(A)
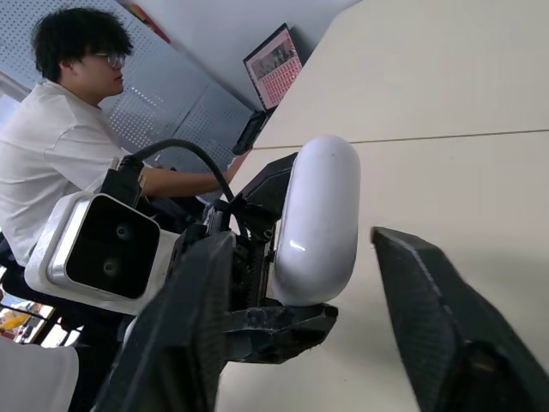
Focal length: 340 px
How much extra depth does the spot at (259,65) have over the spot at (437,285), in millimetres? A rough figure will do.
1050 mm
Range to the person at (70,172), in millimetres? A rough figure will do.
866 mm
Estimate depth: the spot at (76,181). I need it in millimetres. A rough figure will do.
873 mm
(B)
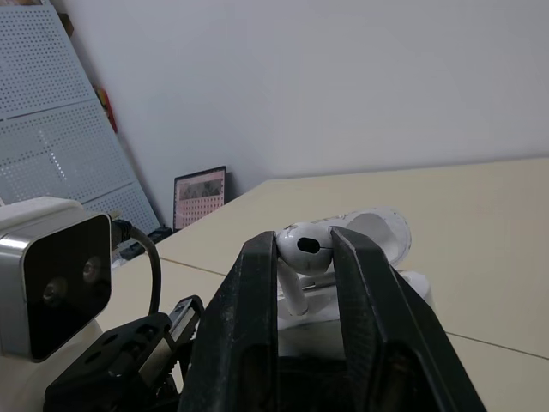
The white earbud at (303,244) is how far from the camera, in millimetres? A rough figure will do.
94 mm
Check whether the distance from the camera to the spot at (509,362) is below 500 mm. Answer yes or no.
Yes
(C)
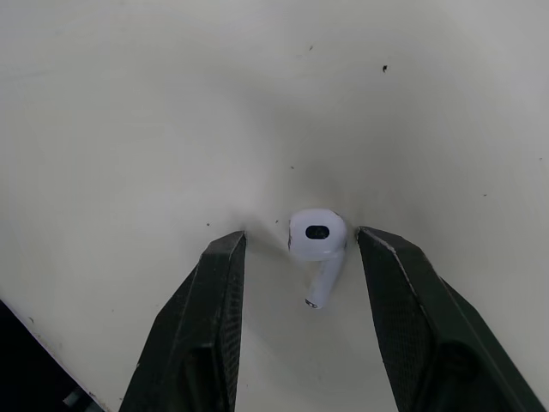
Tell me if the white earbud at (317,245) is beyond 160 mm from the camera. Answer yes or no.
No
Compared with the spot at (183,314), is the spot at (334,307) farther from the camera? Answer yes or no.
Yes
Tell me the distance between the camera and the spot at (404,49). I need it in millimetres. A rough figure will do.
85 mm
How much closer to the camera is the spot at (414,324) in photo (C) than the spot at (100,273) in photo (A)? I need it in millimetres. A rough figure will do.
83 mm
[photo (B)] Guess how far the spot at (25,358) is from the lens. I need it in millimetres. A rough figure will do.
93 mm
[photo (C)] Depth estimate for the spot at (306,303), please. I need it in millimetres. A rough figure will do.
105 mm
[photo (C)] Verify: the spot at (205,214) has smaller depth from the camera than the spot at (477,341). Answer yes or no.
No
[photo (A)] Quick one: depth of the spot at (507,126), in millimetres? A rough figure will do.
275 mm
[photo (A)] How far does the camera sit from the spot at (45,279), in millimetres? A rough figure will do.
133 mm
